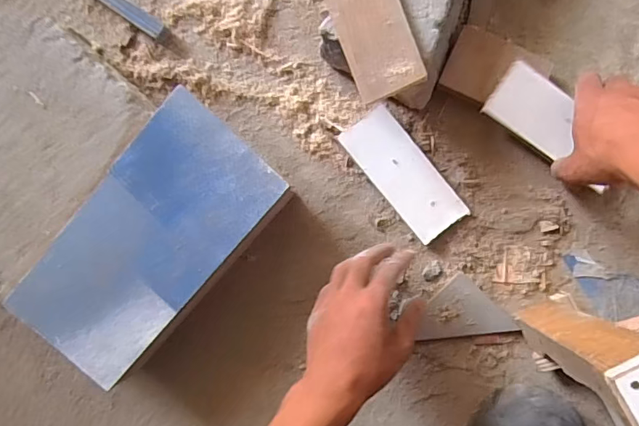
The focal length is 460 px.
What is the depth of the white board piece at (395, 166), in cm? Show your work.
Endpoints: (357, 120), (446, 229)
Real size ≈ 14.5 cm
Apparent size = √((446 − 357)² + (229 − 120)²) = 141 px
Distance = focal length × real size / apparent size = 460 × 14.5 / 141 = 47.3 cm
